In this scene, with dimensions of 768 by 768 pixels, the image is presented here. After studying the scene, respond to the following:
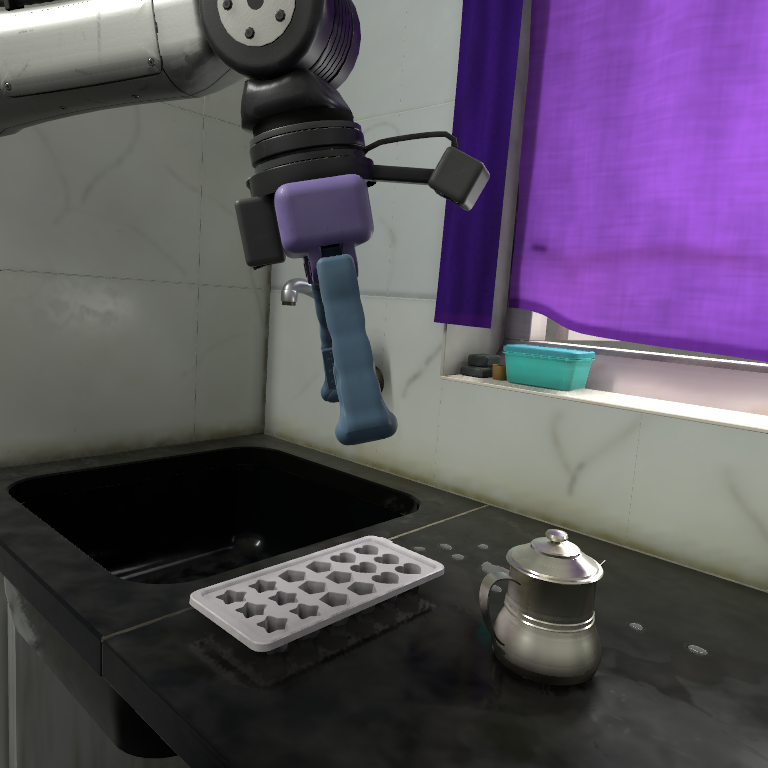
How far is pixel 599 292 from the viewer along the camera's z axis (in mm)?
887

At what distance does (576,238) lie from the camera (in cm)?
90.5

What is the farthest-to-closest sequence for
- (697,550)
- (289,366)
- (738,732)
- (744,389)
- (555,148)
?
(289,366)
(555,148)
(744,389)
(697,550)
(738,732)

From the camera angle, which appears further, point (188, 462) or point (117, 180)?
point (188, 462)

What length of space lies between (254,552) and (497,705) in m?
0.821

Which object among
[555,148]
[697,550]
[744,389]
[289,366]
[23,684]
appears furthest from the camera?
[289,366]

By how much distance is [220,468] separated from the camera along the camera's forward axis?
1.202m

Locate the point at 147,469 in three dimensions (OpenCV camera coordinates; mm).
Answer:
(-414, 150, 1094)

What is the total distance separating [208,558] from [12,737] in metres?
0.414

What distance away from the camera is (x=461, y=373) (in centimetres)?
104.6

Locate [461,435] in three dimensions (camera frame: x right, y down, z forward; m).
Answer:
(0.125, 0.083, 1.004)

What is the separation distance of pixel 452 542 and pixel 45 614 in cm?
46.5

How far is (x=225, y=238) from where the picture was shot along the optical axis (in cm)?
122.6

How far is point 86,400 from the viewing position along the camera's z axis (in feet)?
3.515

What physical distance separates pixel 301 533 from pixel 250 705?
0.715m

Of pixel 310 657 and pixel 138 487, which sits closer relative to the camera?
pixel 310 657

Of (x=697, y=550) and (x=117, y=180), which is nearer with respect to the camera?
(x=697, y=550)

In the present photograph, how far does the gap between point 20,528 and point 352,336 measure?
0.644 meters

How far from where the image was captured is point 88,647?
55.4 centimetres

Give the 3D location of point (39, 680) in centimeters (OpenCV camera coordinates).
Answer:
(-57.8, 49.8, 104.9)

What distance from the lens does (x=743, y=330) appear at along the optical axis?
2.554 feet

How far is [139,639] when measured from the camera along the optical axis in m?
0.537

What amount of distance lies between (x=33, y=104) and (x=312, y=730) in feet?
1.452
